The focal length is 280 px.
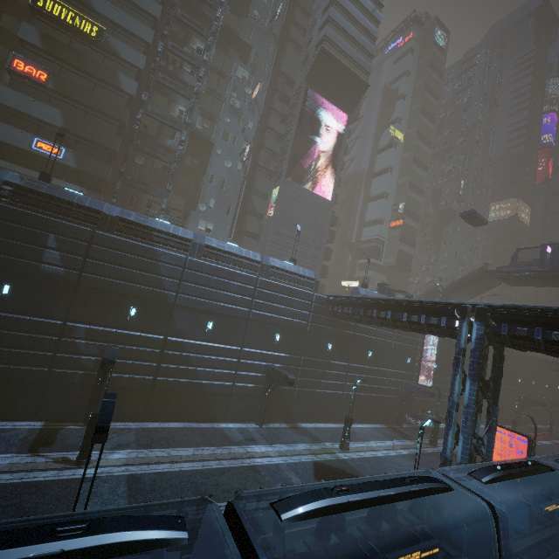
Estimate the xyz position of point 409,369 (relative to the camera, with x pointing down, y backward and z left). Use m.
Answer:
(10.78, -33.34, -15.47)

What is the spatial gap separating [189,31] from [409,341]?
45.1 meters

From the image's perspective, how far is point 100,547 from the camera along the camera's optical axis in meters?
4.21

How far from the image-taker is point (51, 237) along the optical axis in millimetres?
16844

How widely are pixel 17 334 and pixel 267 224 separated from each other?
27.8 meters

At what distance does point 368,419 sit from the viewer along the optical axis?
29969 mm

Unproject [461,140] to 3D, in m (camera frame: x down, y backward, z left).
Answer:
(-35.08, -70.38, -45.85)

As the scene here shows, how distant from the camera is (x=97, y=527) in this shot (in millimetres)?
4414

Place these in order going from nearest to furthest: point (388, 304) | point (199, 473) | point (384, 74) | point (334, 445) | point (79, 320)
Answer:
point (199, 473), point (79, 320), point (388, 304), point (334, 445), point (384, 74)

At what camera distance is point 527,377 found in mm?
49062

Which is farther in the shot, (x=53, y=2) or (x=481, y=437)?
(x=53, y=2)

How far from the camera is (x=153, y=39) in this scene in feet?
96.9

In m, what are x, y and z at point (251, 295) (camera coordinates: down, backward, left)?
(1.34, -23.20, 2.36)

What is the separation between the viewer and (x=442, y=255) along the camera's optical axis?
6700cm

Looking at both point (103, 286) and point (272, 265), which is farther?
point (272, 265)

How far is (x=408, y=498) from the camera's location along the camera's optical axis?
7.65 metres

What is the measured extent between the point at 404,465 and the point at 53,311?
88.5 feet

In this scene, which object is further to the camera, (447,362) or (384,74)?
(384,74)

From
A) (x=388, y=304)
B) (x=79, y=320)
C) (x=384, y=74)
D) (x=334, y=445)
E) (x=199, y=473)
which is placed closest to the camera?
(x=199, y=473)

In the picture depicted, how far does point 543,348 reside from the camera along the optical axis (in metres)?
13.2

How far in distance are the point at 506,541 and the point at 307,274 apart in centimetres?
2030

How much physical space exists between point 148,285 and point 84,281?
366 cm

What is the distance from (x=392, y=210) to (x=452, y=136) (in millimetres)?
30706
